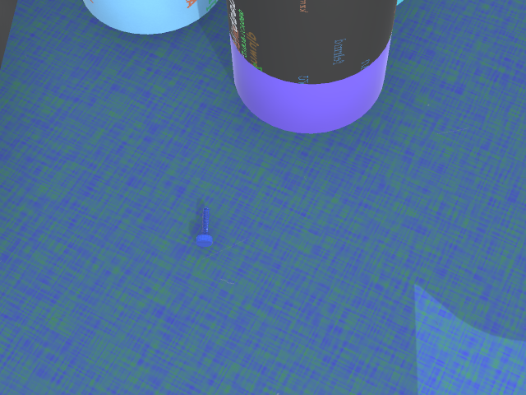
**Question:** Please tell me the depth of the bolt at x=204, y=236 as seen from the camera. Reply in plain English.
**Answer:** Looks like 371 millimetres.

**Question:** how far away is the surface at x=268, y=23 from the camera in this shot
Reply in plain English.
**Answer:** Its depth is about 340 millimetres.

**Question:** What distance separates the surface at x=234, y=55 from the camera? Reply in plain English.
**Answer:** Approximately 389 millimetres.

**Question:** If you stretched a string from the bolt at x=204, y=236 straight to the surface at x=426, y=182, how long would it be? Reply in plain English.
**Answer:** I get 107 millimetres.

